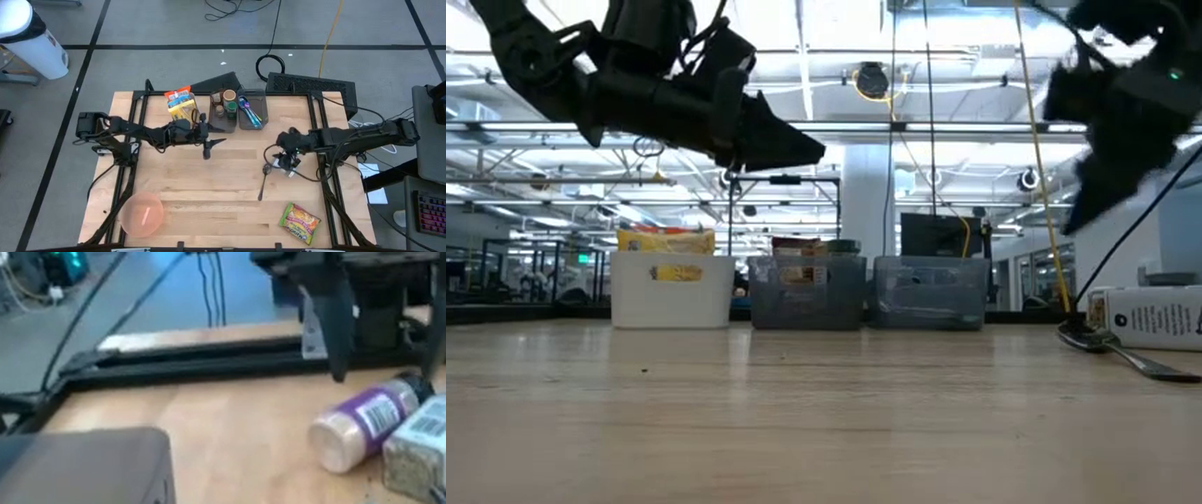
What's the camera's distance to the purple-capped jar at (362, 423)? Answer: roughly 38 centimetres
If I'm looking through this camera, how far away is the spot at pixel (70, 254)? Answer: roughly 465 centimetres
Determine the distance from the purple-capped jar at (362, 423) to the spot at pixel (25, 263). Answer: roughly 450 centimetres
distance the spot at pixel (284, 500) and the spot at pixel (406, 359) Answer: roughly 24 centimetres
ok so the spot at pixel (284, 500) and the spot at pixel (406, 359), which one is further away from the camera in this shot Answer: the spot at pixel (406, 359)
